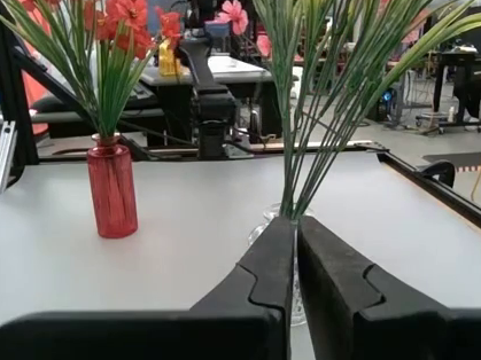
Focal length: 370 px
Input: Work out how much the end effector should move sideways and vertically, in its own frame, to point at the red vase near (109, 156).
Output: 197 millimeters to the left, 93 millimeters down
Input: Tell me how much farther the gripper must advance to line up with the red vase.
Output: approximately 352 millimeters
